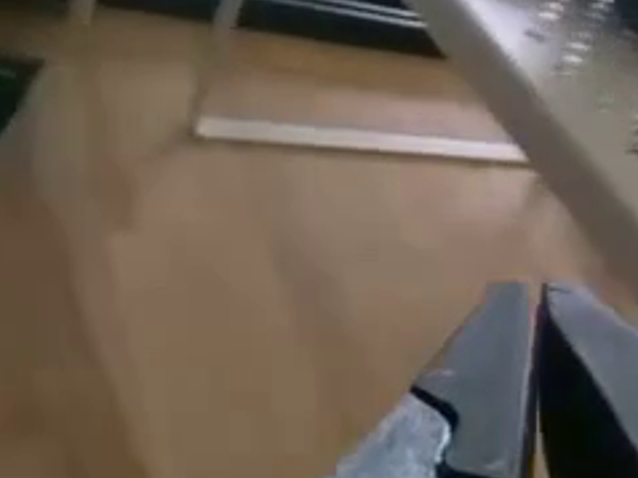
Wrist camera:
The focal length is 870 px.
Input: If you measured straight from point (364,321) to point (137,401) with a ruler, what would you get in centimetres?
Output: 9.8
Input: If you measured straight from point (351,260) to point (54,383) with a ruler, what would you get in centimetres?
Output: 13.4
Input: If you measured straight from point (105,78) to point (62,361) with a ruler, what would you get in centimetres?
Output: 17.1
